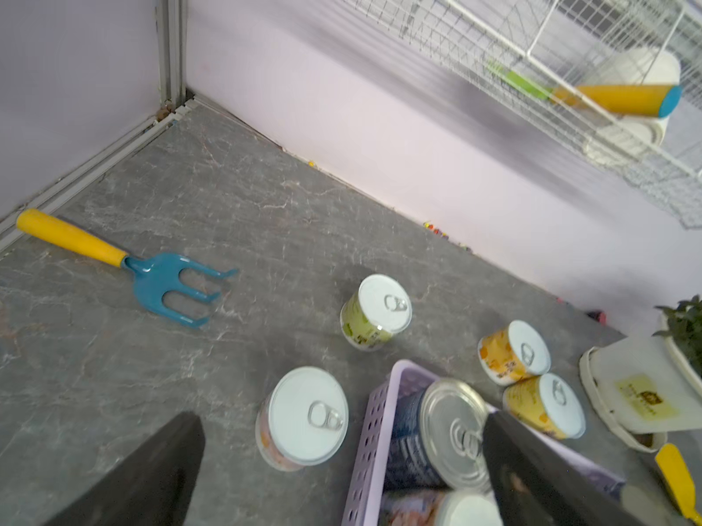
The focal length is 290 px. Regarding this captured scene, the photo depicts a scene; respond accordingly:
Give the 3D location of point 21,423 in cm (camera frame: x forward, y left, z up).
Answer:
(22.8, 26.6, -12.1)

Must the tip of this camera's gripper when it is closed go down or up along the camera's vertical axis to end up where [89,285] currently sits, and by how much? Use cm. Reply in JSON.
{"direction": "up", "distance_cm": 2.8}

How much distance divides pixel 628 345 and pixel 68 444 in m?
0.748

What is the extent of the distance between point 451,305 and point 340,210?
247mm

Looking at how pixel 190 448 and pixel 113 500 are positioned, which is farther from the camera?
pixel 190 448

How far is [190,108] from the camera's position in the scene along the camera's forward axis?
0.520 meters

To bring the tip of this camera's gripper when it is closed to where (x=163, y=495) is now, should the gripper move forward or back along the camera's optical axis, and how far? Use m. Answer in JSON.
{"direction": "back", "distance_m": 0.022}

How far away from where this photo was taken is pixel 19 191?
1.108 ft

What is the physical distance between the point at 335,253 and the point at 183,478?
390mm

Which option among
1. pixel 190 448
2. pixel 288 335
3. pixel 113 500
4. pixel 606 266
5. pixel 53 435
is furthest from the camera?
pixel 606 266

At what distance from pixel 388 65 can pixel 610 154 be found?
31.7 centimetres

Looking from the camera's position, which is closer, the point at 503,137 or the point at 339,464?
the point at 339,464

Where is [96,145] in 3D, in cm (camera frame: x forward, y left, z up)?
(42.0, 37.9, 16.4)

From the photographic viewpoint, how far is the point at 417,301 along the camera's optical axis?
486 millimetres

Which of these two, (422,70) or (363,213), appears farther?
(363,213)

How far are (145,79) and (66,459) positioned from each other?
499 mm

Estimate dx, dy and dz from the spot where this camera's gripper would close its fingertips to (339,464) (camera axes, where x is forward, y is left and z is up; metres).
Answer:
(0.217, 0.009, -0.149)

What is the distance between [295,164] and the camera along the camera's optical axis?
0.541 meters

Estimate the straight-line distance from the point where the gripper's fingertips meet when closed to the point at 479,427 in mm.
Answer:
237

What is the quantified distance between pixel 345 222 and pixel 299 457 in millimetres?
347

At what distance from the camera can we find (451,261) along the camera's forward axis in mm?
582

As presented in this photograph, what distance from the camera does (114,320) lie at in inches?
11.50

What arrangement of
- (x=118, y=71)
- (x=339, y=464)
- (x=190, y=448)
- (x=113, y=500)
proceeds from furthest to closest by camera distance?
(x=118, y=71) → (x=339, y=464) → (x=190, y=448) → (x=113, y=500)

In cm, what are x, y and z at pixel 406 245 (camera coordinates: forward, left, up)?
(55.2, -10.2, 3.1)

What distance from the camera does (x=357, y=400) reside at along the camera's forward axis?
358mm

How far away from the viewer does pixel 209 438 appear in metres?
0.277

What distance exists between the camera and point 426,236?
1.941 ft
